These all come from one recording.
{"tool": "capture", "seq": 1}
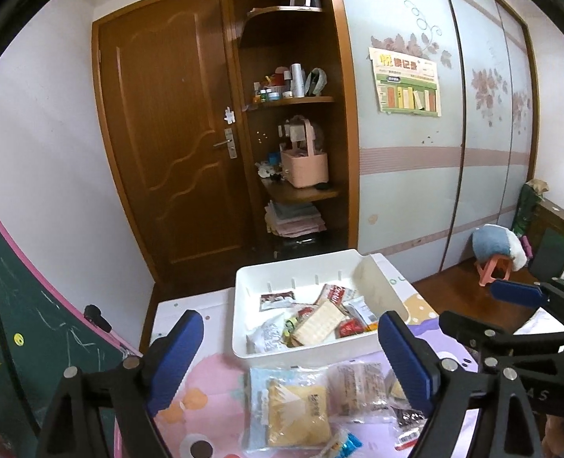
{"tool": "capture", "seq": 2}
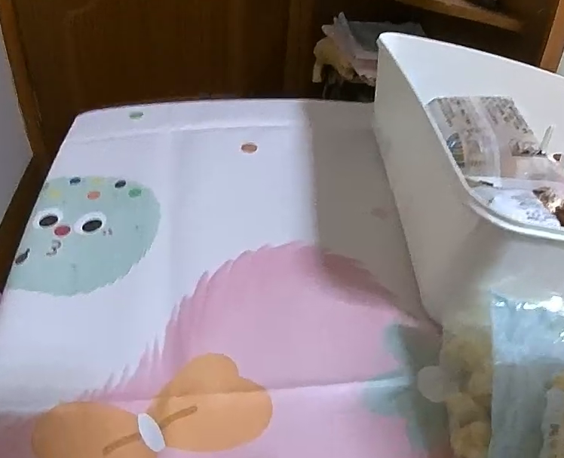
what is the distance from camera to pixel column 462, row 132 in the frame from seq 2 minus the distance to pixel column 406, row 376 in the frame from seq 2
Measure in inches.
by 3.8 in
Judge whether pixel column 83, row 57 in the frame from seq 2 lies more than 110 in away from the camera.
No.
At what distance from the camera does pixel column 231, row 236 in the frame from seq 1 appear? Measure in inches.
I'd estimate 66.1 in.
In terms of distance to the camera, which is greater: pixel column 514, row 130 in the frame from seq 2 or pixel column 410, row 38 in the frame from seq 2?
Pixel column 410, row 38 in the frame from seq 2 is further away.
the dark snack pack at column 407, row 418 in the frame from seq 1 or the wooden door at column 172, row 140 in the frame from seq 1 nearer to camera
The dark snack pack is closer.
